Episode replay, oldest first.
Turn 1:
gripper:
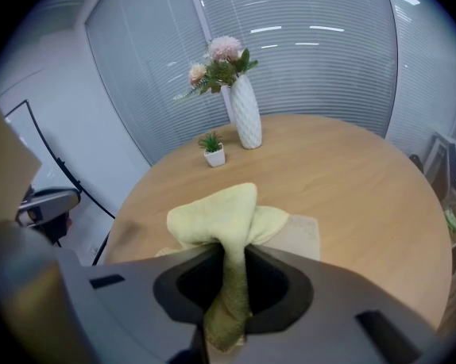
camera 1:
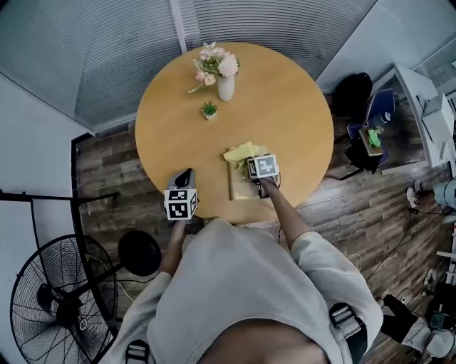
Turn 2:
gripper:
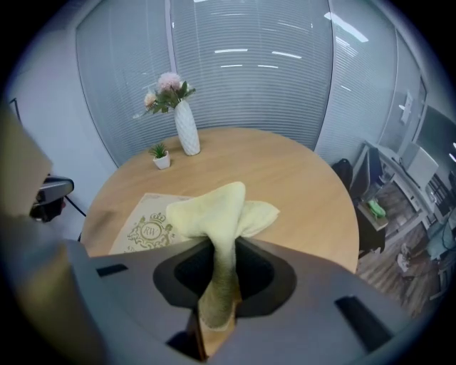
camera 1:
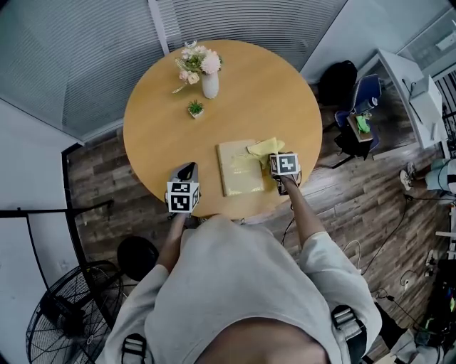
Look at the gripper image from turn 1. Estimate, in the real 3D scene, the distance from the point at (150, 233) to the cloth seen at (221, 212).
~21 cm
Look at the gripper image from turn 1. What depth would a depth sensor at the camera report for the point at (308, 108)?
~53 cm
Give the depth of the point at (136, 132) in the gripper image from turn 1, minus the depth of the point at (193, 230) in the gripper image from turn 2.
87 cm
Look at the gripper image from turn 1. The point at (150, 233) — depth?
~22 cm
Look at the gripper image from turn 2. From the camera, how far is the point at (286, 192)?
~24 cm
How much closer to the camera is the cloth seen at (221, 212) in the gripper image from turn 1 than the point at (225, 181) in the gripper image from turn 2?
17 cm
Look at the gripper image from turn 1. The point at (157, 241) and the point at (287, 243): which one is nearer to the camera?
the point at (287, 243)
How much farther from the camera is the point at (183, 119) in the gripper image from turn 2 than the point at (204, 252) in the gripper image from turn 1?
23 cm
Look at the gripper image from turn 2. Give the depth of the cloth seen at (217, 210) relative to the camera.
~11 cm
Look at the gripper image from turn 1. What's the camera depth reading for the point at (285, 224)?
~12 cm
